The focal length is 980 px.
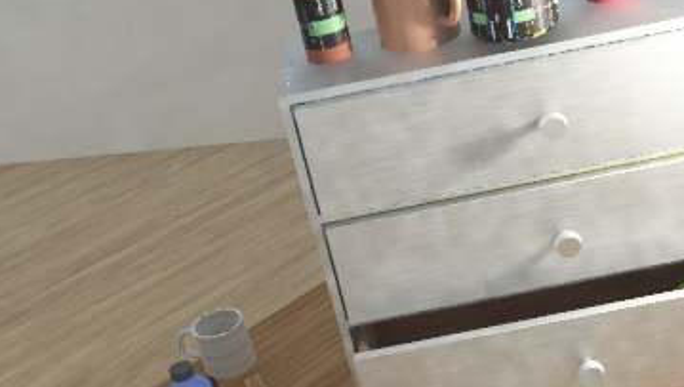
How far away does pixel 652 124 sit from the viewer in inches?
36.59

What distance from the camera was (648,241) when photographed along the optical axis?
3.233 feet

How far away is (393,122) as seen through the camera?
3.051 feet

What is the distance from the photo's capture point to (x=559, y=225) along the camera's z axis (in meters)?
0.978

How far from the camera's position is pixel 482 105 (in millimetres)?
922

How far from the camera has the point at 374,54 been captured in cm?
98.9
